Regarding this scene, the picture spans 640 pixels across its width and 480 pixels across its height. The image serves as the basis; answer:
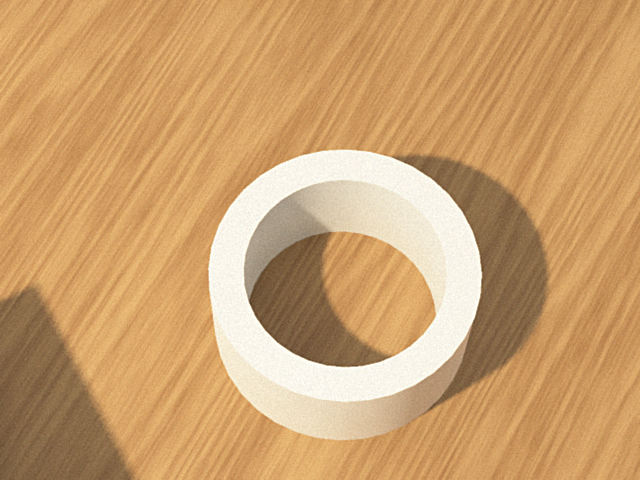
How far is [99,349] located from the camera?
24.56 inches

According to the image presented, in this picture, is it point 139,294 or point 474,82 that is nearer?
point 139,294

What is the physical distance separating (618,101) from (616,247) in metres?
0.068

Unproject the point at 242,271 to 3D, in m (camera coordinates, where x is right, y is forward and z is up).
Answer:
(-0.029, 0.586, -0.012)

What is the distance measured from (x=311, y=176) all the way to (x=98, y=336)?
0.108 metres

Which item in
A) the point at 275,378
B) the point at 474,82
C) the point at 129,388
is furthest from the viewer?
the point at 474,82

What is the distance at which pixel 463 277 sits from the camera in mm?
587

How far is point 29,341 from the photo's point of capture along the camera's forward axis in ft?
2.050

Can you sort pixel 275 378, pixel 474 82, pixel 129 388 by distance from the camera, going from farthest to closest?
pixel 474 82, pixel 129 388, pixel 275 378

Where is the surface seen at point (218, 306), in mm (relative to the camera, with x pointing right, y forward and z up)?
(-37, 581, -25)

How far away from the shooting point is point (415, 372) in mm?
571

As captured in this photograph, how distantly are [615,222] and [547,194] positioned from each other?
0.099ft

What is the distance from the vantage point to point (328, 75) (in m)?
0.676

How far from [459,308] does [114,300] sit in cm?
14.3

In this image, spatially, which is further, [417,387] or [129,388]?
[129,388]

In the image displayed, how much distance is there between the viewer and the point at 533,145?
2.178 feet

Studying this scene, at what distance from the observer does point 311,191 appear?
607 millimetres

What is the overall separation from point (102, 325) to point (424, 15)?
0.646 ft

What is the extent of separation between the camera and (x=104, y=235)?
25.36 inches

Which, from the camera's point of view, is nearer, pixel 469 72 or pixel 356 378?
pixel 356 378

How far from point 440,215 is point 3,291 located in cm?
17.9

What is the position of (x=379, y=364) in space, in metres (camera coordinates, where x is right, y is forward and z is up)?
(0.022, 0.572, -0.045)

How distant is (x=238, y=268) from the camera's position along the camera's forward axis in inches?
23.10
